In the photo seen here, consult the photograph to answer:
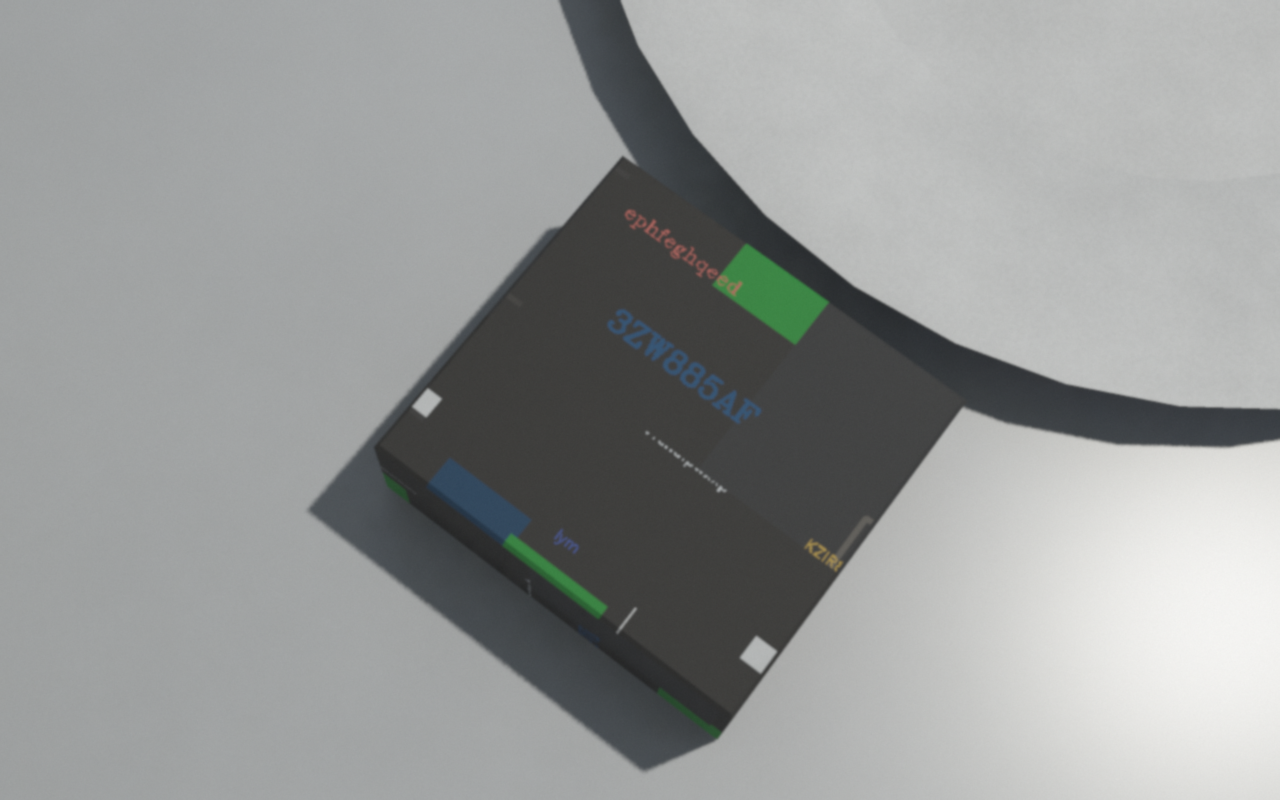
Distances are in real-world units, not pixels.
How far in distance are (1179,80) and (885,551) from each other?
0.386 feet

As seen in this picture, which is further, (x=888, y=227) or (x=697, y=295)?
(x=888, y=227)

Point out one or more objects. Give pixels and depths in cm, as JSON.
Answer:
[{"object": "box", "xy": [666, 442], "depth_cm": 30.1}]

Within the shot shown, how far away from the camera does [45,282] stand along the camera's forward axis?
1.095 ft

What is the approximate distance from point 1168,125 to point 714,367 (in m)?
0.116

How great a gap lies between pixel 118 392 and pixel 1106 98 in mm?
204

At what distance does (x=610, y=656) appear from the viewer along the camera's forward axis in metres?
0.315

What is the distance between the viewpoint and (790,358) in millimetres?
307

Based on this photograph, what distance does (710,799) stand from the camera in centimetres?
31.0

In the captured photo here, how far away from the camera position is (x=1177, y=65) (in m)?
0.356

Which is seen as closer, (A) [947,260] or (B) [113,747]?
(B) [113,747]

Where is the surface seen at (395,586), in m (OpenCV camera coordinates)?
(-0.045, 0.034, 0.319)

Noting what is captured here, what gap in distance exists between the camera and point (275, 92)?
1.144 feet

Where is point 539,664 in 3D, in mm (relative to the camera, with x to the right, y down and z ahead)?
(-18, 48, 316)

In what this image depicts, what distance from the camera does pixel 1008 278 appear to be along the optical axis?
0.329m

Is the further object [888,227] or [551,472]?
[888,227]

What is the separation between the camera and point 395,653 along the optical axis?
12.40 inches

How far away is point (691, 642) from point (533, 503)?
0.118ft
